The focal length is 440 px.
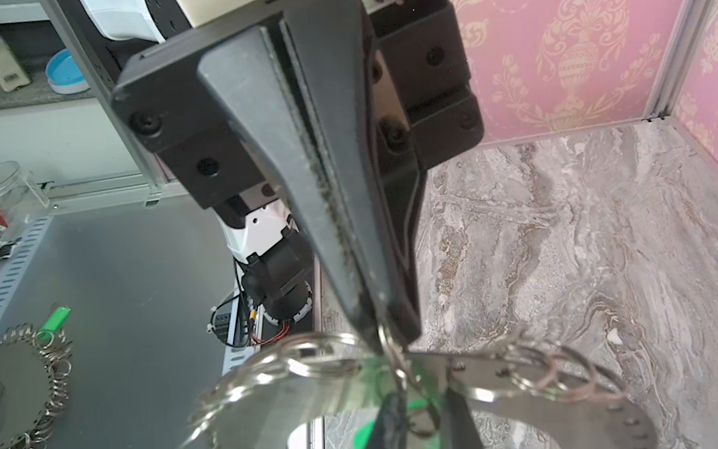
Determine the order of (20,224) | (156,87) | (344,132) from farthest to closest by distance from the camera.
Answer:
(20,224) → (156,87) → (344,132)

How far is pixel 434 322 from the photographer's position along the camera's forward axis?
634 mm

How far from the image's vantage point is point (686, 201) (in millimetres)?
682

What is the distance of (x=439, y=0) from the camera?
13.3 centimetres

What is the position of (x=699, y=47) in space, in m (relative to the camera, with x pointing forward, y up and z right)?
(0.727, 0.313, 0.648)

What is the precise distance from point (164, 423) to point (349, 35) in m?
0.617

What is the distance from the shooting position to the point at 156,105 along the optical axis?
126 millimetres

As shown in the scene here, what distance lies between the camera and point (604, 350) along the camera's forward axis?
569 millimetres

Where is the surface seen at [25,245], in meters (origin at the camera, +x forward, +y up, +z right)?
(0.838, -0.023, -0.545)

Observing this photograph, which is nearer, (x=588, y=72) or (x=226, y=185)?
(x=226, y=185)

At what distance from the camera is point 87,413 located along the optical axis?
640mm

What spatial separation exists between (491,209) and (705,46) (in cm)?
50.3

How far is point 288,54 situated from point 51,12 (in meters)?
0.720

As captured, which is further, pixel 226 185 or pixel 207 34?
pixel 226 185

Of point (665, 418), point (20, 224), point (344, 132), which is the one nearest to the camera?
point (344, 132)

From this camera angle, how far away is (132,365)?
671 millimetres

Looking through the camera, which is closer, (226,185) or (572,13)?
(226,185)

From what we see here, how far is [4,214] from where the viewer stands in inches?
33.23

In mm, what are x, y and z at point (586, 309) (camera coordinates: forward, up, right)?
(606, -110, 323)

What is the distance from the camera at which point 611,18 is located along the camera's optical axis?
2.339 feet

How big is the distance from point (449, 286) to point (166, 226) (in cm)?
49.4

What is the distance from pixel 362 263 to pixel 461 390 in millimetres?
34

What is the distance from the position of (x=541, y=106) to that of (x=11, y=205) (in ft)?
3.205
